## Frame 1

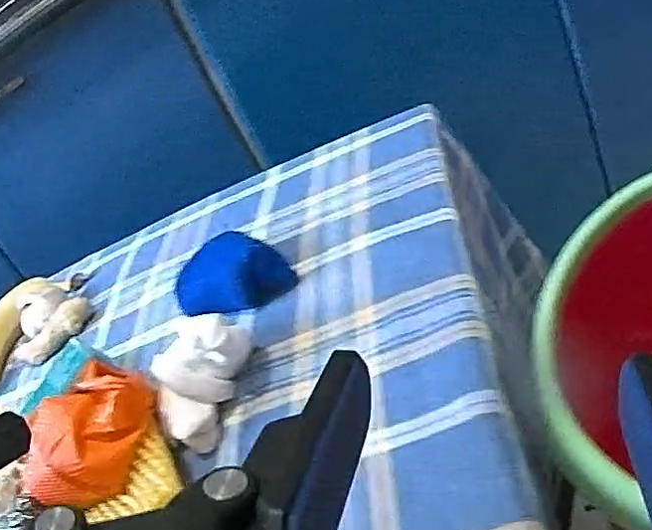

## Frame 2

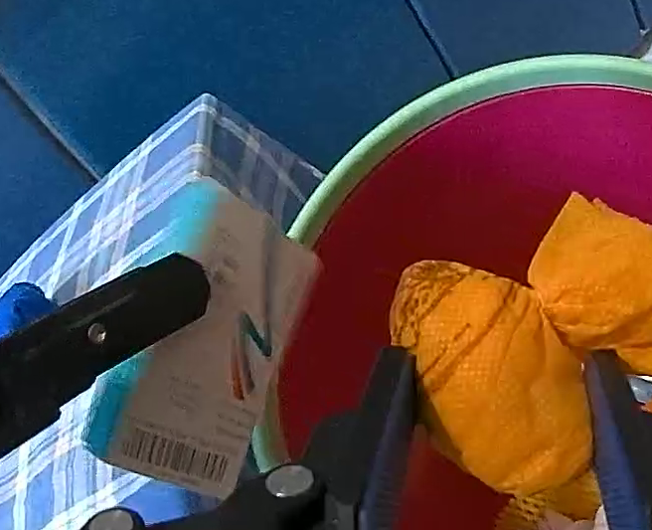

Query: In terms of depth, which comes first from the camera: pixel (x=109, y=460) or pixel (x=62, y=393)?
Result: Pixel (x=62, y=393).
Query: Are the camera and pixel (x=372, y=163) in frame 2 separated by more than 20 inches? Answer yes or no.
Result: No.
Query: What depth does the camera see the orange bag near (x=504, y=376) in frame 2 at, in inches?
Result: 4.3 inches.
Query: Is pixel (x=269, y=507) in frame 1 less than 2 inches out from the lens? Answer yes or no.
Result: No.
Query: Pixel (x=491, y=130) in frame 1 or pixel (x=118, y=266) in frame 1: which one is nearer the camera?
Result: Pixel (x=118, y=266) in frame 1.
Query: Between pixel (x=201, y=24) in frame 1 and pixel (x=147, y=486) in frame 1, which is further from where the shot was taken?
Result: Pixel (x=201, y=24) in frame 1.
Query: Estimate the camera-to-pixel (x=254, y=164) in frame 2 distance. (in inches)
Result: 18.2 inches.
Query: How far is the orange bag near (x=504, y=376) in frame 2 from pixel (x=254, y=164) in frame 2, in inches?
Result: 14.9 inches.
